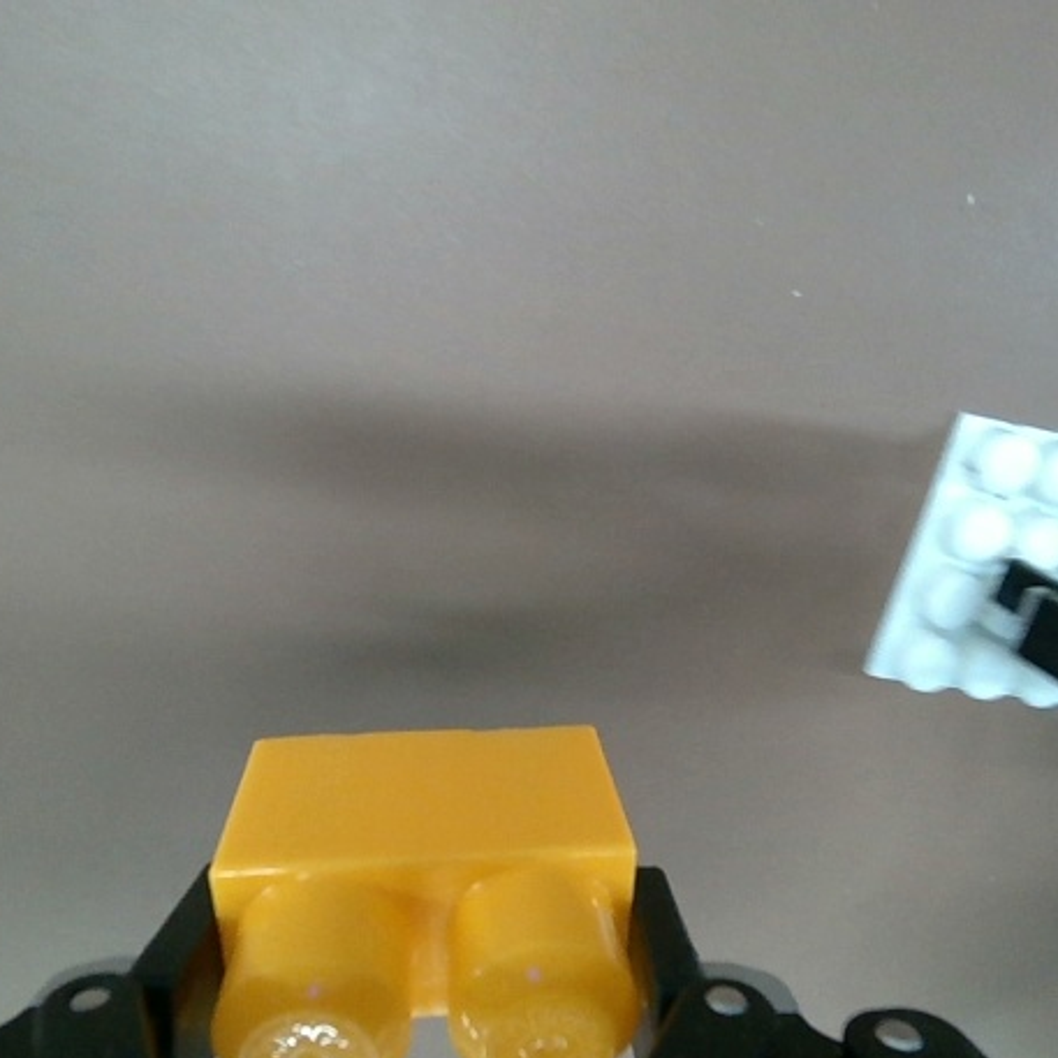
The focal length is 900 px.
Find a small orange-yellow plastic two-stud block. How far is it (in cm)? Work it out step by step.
Pixel: (403, 873)
Edge pixels: (222, 925), (629, 912)
Apparent size = sqrt((629 - 222)^2 + (925 - 912)^2) = 407 px
Real size ≈ 6.1 cm
Distance from the camera = focal length * real size / apparent size = 900 * 6.1 / 407 = 13.5 cm
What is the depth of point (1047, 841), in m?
0.48
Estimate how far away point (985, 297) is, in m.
0.37
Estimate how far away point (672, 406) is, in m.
0.37
